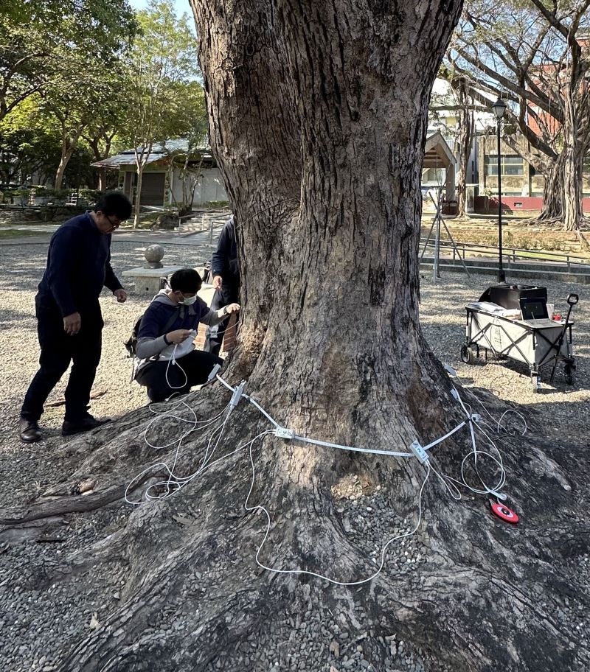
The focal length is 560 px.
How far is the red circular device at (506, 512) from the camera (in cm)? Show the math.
Opposite edges: (490, 503), (518, 523)
Actual size: about 16.2 cm
Size in pixels = sqrt((518 - 490)^2 + (523 - 503)^2) = 34 px
Distance = focal length * actual size / size in pixels = 560 * 16.2 / 34 = 266.8 cm
